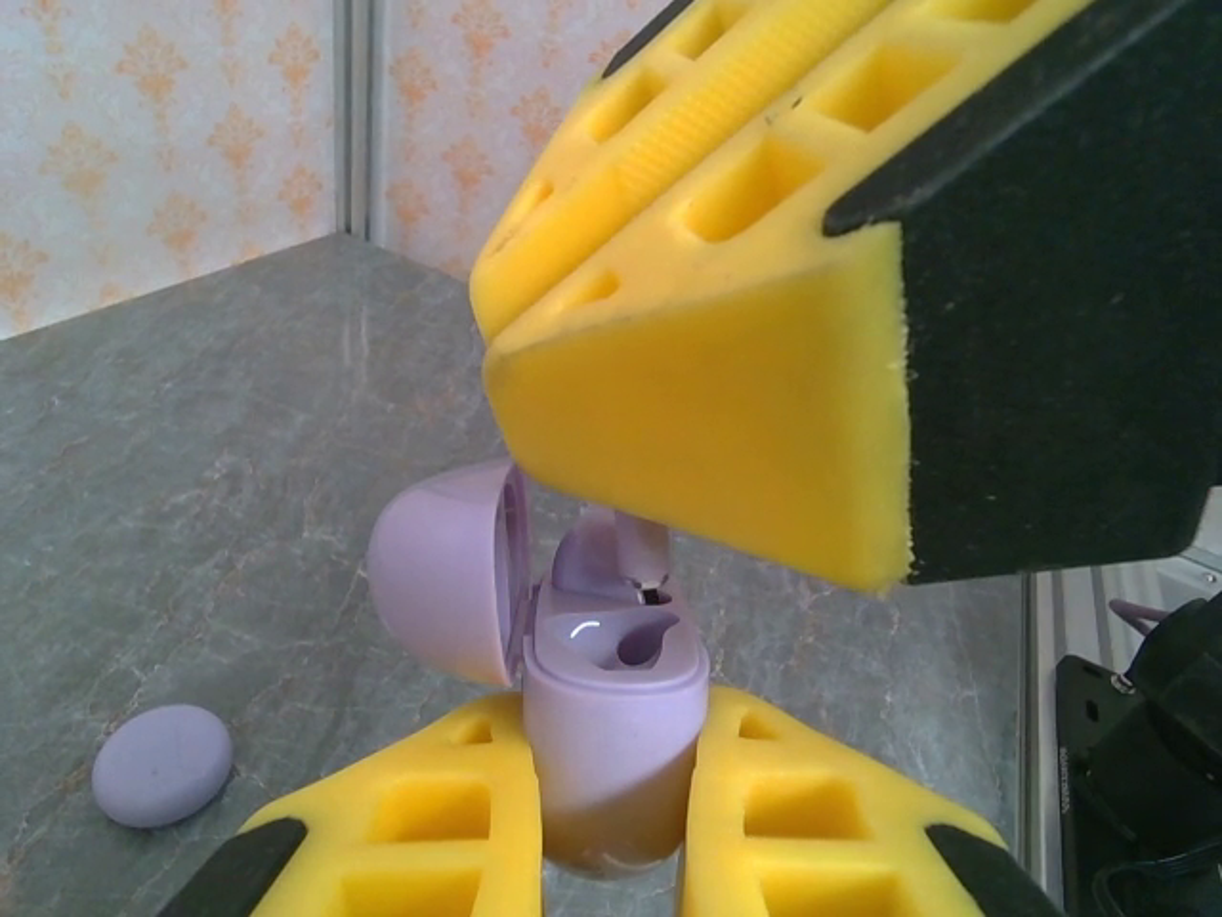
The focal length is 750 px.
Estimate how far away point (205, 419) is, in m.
0.500
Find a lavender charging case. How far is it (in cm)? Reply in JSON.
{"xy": [611, 717], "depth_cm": 7.2}
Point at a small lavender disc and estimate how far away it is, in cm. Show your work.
Location: (163, 767)
Edge pixels: (144, 713), (180, 820)
Apparent span = sqrt((180 - 144)^2 + (820 - 713)^2) = 113 px
Actual span ≈ 4.7 cm
Depth = focal length * actual span / apparent span = 750 * 4.7 / 113 = 31.2 cm
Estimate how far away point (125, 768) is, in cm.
29.2
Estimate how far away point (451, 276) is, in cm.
81.9
